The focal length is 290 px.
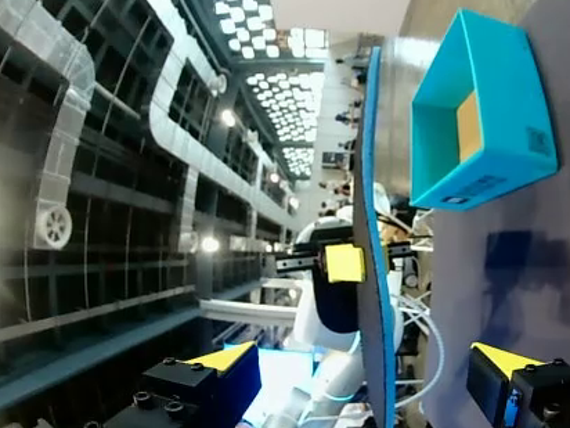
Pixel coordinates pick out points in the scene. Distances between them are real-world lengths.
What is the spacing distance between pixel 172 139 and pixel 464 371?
656.5 cm

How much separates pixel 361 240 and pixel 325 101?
7.77m

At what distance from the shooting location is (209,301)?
280.72 inches

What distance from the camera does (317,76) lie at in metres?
7.16

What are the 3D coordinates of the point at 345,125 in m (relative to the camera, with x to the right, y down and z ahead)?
(1.481, -2.343, 7.307)

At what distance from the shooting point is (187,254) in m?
7.18

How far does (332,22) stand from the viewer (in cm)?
524.4

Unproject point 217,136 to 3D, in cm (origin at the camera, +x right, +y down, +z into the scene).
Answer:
(-188.7, -207.1, 759.4)

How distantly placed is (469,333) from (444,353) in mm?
165

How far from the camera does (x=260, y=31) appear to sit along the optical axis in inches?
240.81

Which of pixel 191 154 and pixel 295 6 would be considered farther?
pixel 191 154

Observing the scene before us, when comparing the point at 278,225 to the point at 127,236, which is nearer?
the point at 127,236

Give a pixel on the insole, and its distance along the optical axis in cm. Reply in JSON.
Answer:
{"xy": [374, 277], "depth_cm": 15.9}

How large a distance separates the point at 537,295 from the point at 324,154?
24.525 ft

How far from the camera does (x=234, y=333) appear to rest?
7363mm

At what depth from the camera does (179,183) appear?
266.56 inches

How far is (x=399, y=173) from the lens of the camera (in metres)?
4.37

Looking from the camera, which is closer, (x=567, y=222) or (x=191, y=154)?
(x=567, y=222)
